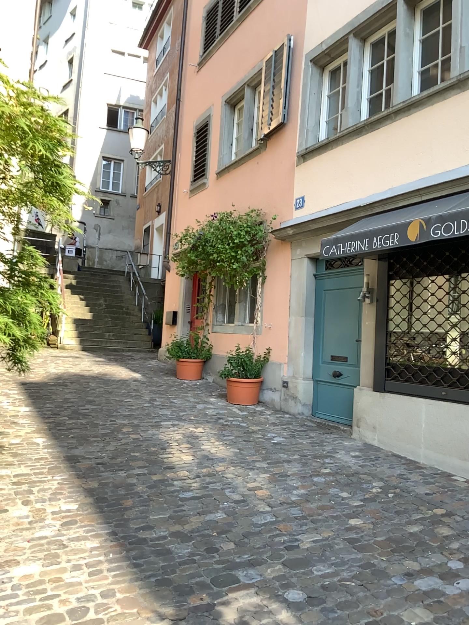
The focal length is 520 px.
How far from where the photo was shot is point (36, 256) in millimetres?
2264

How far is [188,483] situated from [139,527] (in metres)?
0.79

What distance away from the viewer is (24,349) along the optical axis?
2570mm

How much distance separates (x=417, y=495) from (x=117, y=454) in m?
2.43

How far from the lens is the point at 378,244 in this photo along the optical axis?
4.50 metres

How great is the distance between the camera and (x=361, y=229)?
4.87 meters

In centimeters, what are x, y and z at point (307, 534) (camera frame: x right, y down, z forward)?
(43, 135, 312)

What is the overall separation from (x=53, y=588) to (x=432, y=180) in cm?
432

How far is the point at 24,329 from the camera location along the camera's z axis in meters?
2.57

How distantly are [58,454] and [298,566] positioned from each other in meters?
2.43

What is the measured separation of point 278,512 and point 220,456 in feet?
3.89

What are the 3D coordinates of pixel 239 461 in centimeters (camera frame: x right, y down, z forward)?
(3, 129, 443)

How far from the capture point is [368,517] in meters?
3.41

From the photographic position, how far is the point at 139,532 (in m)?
3.03

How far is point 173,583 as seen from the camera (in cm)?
253

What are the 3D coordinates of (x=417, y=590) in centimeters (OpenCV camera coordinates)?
(90, 138, 255)

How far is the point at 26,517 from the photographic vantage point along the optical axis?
3162mm
